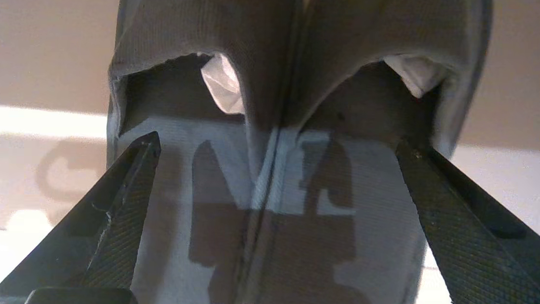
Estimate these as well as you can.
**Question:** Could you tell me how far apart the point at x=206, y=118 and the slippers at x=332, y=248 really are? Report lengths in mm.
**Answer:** 92 millimetres

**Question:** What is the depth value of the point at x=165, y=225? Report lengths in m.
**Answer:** 0.159 metres

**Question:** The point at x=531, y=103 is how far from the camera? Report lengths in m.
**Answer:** 0.181 metres

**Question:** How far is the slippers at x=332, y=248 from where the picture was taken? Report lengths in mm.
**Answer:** 159 millimetres

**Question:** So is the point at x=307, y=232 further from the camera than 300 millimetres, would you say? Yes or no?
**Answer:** no

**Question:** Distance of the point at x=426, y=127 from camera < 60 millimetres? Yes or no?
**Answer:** no

